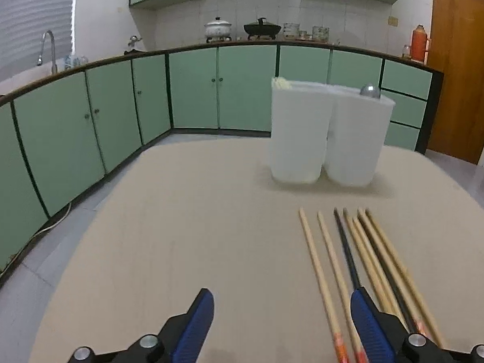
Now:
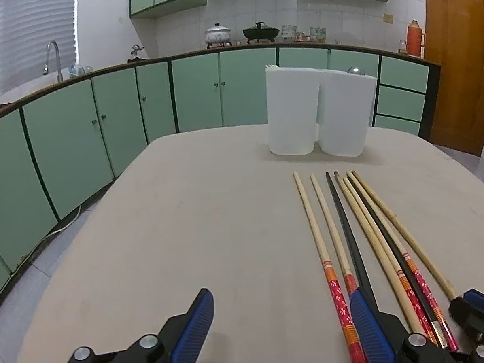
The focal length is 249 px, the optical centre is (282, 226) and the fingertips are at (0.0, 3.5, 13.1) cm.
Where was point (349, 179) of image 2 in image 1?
[360, 219]
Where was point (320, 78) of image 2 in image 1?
[333, 101]
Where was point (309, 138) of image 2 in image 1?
[316, 164]
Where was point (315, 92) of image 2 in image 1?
[327, 117]
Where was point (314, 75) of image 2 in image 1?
[327, 97]
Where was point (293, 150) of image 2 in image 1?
[298, 177]
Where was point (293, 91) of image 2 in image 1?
[303, 115]
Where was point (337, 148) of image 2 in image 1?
[345, 176]
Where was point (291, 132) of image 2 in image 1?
[298, 157]
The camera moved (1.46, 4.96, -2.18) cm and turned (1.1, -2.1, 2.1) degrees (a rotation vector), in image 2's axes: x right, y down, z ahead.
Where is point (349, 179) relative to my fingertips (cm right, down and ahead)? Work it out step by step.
Same point in image 1: (360, 219)
Lens distortion: small
Without the rotation = (360, 219) rotated by (-1.1, 2.1, -2.1) degrees = (370, 221)
Shift in y = 221 - 179 = 42 px
Pixels from centre = 221 - 226 = -5 px
Depth = (focal length * move down - pixels from centre * move ahead) / shift = (249 * 4.96 - (-5) * (-2.18)) / 42 = (1235.04 - 10.9) / 42 = 1224.14 / 42 = 29.1 cm
Right of the camera ≈ 8.1 cm
Down from the camera ≈ -5.8 cm
From the fingertips = (right, down, depth) - fingertips = (8.1, -5.8, 29.1) - (0.0, 3.5, 13.1) = (8.1, -9.3, 16.0) cm
Between the fingers? no
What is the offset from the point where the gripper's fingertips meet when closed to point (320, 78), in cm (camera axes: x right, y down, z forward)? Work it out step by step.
Same point in image 1: (333, 101)
Lens distortion: too large to triangulate
Depth by eye ≈ 27.4 cm
Right of the camera ≈ 4.9 cm
Down from the camera ≈ -18.8 cm
From the fingertips = (right, down, depth) - fingertips = (4.9, -18.8, 27.4) - (0.0, 3.5, 13.1) = (4.9, -22.3, 14.3) cm
Between the fingers? no
